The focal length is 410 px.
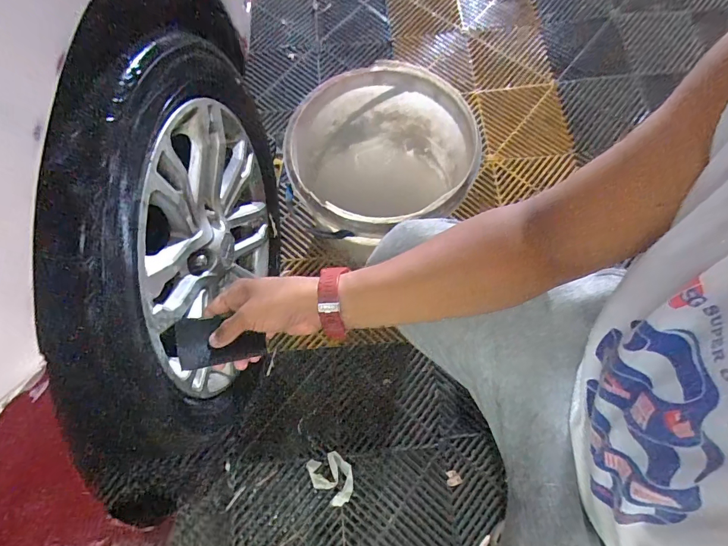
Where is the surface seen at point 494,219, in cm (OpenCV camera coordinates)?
(13.1, -5.3, 40.9)

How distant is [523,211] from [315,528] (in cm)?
64.5

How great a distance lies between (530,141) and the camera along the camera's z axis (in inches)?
37.84

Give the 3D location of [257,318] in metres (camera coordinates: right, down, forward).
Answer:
(-0.108, 0.046, 0.414)

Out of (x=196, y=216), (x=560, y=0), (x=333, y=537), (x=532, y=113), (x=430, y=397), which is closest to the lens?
(x=196, y=216)

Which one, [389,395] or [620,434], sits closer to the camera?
[620,434]

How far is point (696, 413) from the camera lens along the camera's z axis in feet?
0.871

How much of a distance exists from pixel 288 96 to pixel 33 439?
37.64 inches

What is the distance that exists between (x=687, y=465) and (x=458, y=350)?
9.54 inches

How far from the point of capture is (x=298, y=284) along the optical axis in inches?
17.11

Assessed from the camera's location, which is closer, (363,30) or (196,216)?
(196,216)

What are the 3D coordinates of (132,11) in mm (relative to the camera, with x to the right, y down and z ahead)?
(-228, -258, 403)

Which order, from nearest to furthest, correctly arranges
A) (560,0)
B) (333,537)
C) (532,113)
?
(333,537) → (532,113) → (560,0)

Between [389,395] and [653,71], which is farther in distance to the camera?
[653,71]

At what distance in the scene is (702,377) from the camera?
27.2cm

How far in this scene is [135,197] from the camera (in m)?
0.380

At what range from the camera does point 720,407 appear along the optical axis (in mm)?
249

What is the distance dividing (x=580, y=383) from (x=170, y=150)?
0.505 m

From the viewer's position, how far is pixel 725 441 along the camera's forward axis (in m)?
0.244

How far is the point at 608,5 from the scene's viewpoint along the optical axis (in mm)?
1023

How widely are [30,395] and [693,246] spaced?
0.429m

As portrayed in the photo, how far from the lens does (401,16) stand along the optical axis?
111.5cm

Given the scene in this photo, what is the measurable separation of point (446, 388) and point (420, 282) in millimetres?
460
